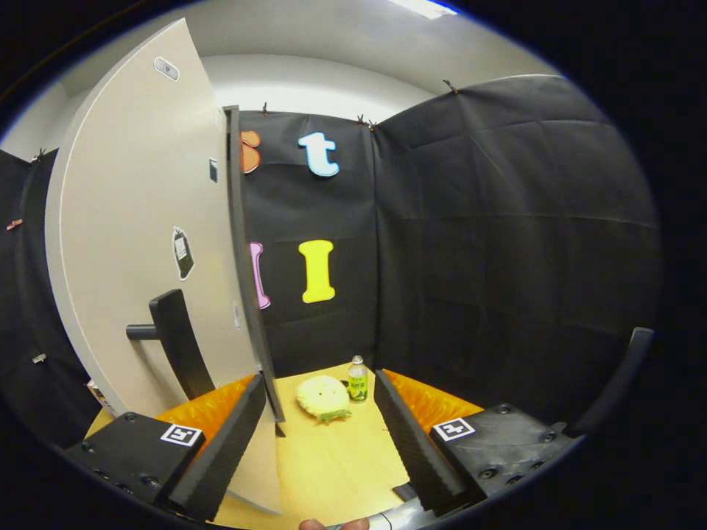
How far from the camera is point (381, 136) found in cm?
109.7

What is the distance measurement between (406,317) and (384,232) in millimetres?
472

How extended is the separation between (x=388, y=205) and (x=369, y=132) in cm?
53.2

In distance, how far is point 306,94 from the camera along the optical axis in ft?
3.27

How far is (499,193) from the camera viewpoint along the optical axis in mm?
660

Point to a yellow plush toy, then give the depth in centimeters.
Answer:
(323,397), 62.8 centimeters

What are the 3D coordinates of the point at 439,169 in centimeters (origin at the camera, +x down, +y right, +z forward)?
(-43.1, 35.3, 85.0)

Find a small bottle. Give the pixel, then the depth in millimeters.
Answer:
(358, 379), 647 millimeters

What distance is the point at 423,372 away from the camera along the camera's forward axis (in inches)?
38.60

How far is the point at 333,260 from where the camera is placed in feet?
3.60

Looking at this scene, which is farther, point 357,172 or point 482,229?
point 357,172

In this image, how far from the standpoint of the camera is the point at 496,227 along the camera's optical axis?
694 millimetres

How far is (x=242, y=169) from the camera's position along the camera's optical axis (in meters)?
0.39

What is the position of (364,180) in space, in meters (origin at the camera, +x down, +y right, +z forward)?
(-0.485, 0.069, 1.149)

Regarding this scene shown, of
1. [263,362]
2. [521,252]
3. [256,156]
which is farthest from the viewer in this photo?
[256,156]

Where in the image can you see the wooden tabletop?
(329,464)

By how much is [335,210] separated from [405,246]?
0.37m

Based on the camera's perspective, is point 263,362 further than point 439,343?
No

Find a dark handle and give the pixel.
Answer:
(174, 342)

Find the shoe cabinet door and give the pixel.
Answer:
(149,243)

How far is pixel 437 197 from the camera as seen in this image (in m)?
0.89

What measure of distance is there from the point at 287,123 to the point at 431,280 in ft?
3.44
